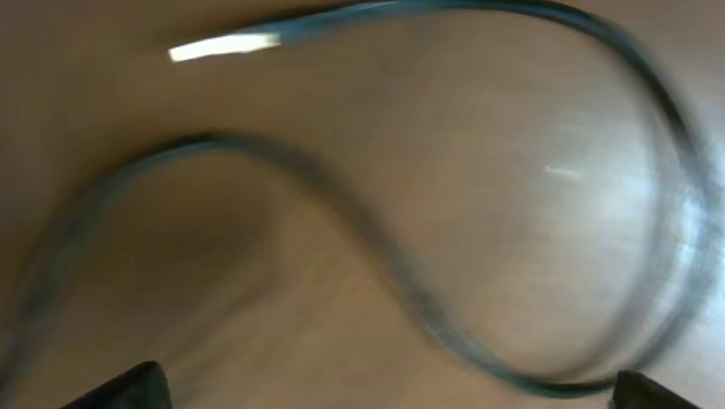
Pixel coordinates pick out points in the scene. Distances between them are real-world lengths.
point [599, 24] distance from point [477, 263]: 9.9 cm
point [466, 238] depth value: 19.1 cm
nearer to lens (point [126, 383] / point [313, 186]): point [126, 383]
